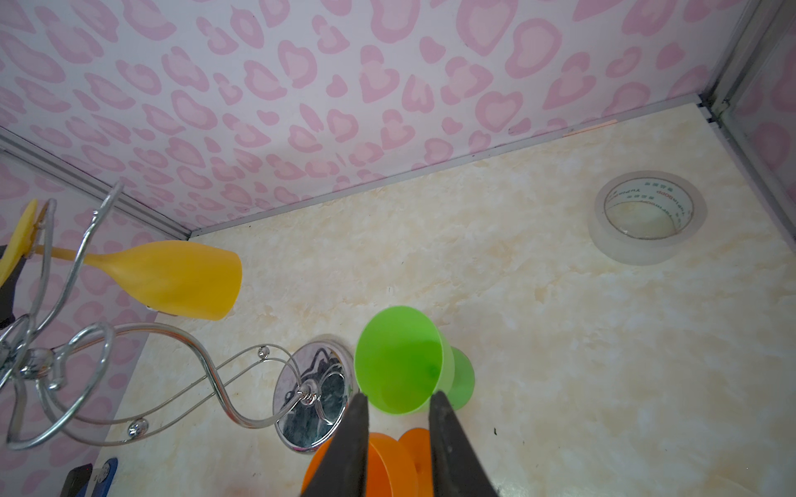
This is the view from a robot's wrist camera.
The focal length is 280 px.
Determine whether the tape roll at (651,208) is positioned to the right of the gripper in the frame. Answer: yep
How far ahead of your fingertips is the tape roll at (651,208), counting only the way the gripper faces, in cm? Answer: 27.6 cm forward.
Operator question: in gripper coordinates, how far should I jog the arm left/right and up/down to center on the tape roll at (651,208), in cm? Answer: 33.1 cm right / 2.7 cm down.
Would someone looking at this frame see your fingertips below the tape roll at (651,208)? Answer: Yep.
